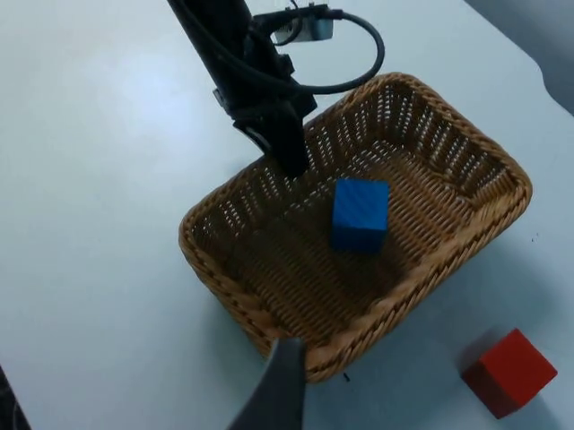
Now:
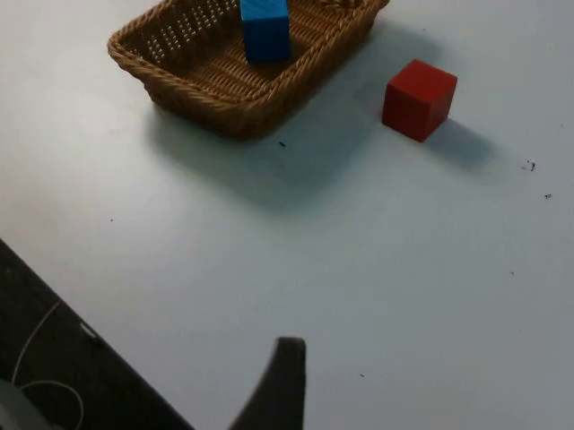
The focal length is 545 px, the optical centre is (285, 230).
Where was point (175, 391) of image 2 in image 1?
out of view
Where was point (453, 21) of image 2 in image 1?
[569, 236]
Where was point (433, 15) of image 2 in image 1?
[549, 219]
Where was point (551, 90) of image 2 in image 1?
out of view
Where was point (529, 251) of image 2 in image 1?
out of view
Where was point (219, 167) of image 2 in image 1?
hidden
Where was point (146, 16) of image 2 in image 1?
[228, 189]
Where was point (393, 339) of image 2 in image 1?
out of view
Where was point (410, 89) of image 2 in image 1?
[503, 377]
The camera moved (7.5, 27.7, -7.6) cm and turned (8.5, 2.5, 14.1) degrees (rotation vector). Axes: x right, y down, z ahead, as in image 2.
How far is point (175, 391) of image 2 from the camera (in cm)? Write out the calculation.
Same point in image 1: out of view, so can't triangulate
Depth ≈ 40.1 cm
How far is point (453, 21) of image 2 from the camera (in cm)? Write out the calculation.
Same point in image 1: (569, 236)
Lens distortion: small
Corrected for the turn = (569, 236) rotated by (-8.5, -2.5, -14.1) degrees = (543, 250)
Parallax in y = 250 − 21 = 229 px
Pixels from centre = 250 − 230 = 20 px
Depth = (focal length × move down − pixels from centre × move ahead) ÷ parallax = (545 × 27.7 − 20 × (-7.6)) ÷ 229 = (15096.5 − (-152)) ÷ 229 = 15248.5 ÷ 229 = 66.6 cm
